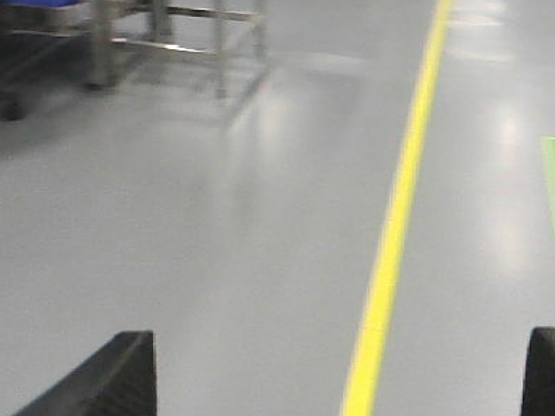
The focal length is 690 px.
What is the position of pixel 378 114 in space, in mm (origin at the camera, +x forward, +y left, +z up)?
(2816, -413, 383)

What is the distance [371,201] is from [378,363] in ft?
2.413

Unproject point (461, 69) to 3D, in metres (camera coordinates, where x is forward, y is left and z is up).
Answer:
(3.288, -0.885, 0.668)

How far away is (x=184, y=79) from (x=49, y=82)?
0.556 metres

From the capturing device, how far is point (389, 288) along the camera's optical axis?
1823 mm

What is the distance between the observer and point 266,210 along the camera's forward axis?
2.163 metres

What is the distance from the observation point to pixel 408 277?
1.864 meters

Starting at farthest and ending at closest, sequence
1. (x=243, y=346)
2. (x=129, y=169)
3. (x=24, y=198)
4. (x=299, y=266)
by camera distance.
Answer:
(x=129, y=169) → (x=24, y=198) → (x=299, y=266) → (x=243, y=346)

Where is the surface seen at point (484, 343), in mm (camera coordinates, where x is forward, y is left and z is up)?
(1640, -496, -327)

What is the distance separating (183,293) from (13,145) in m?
1.093

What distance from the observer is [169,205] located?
7.181 feet

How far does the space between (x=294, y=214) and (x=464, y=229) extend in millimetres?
521

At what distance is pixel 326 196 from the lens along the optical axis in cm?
223.8

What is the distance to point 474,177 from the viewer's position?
2354 millimetres

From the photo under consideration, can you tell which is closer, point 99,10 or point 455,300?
point 455,300

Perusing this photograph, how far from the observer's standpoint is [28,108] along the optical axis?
2.826 meters

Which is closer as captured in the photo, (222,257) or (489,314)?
(489,314)

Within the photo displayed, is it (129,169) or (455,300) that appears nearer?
(455,300)

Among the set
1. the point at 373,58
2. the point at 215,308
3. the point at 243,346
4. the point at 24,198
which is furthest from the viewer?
the point at 373,58

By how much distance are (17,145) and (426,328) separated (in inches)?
63.81

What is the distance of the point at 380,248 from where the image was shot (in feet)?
6.501

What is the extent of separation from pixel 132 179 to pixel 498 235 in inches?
46.63

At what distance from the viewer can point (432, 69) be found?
10.763 feet
